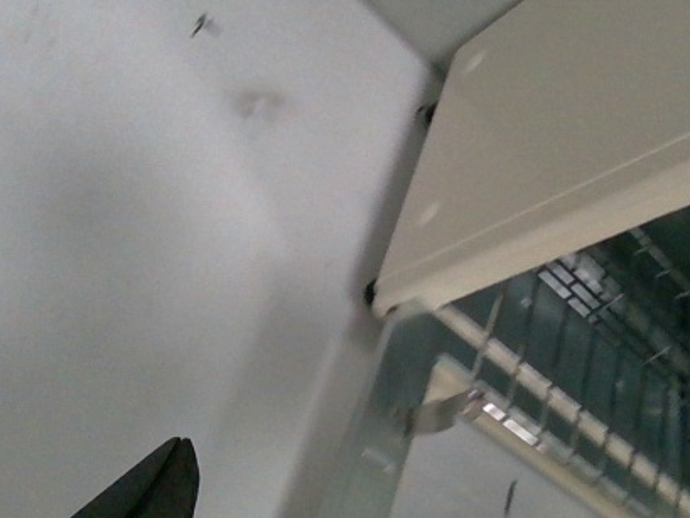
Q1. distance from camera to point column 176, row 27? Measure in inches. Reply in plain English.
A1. Measured from the camera, point column 176, row 27 is 13.3 in away.

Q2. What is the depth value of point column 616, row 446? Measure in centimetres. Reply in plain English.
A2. The distance between the lens and point column 616, row 446 is 34.8 cm.

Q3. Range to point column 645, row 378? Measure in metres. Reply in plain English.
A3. The z-distance from the camera to point column 645, row 378 is 0.413 m.

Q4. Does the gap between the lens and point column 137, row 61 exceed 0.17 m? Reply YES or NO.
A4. YES

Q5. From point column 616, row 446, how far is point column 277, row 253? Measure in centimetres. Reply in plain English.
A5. Point column 616, row 446 and point column 277, row 253 are 20.7 cm apart.

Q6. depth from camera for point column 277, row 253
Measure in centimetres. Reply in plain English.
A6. Point column 277, row 253 has a depth from the camera of 32.1 cm.

